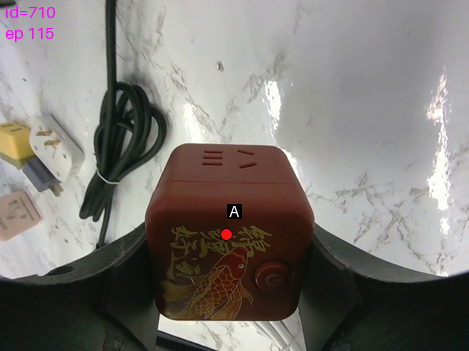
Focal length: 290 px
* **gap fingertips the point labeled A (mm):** 58
